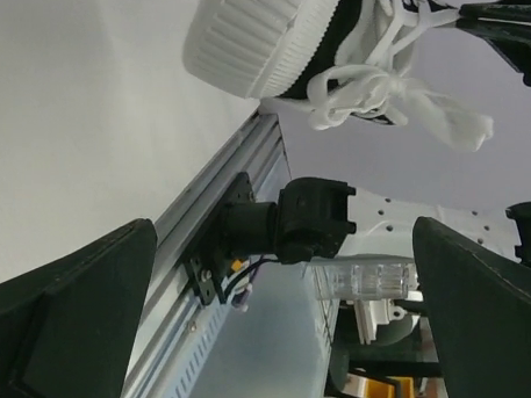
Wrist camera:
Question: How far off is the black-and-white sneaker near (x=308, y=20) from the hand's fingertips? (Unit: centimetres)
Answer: Approx. 9.7 cm.

